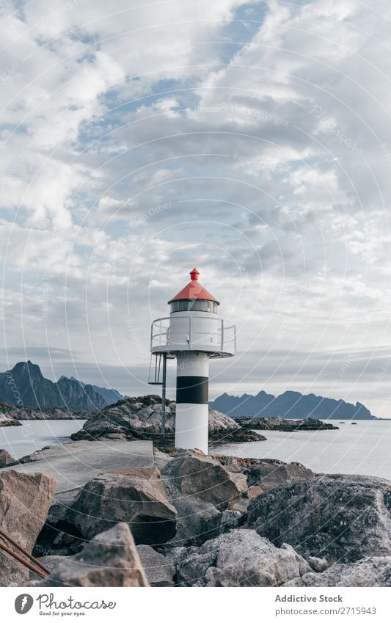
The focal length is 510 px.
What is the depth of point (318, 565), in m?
6.555
